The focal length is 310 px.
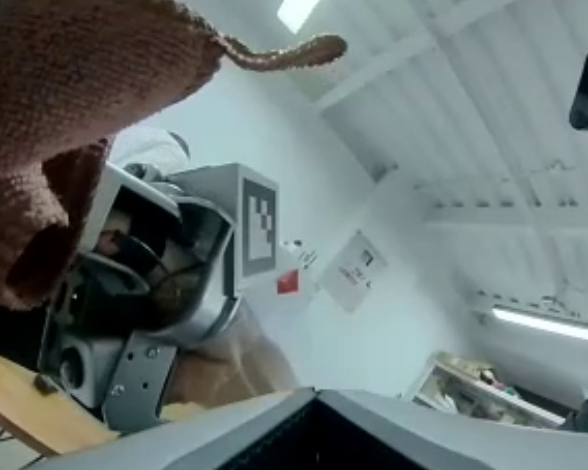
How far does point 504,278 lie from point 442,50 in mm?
2616

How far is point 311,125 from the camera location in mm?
2563

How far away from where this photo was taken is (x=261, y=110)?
2390 mm

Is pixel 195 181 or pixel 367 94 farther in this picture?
pixel 367 94

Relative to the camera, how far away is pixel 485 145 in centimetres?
190.2

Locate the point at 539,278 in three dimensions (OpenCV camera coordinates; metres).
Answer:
(2.358, 0.437, 2.490)

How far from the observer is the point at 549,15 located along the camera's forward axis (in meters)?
0.976

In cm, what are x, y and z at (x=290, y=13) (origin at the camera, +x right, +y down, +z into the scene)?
(-3.9, -128.9, 159.3)

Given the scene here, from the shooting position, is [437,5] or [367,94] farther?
[367,94]

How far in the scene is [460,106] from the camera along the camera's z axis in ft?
5.918

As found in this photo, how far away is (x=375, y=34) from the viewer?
70.09 inches

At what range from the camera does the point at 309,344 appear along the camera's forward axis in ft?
8.230

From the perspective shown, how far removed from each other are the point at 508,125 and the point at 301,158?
61.81 inches

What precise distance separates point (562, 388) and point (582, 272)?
277.4cm

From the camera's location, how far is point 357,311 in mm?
2684

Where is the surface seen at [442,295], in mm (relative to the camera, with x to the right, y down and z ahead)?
(1631, 677, 3202)

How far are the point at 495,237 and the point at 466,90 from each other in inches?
62.98

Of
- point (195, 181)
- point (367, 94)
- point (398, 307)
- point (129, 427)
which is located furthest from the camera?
point (398, 307)

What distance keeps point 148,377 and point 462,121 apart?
7.537 feet

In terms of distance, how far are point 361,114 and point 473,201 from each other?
1.253m

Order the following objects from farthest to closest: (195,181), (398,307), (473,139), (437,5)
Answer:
(398,307) > (473,139) > (437,5) > (195,181)

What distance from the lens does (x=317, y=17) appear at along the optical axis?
77.10 inches
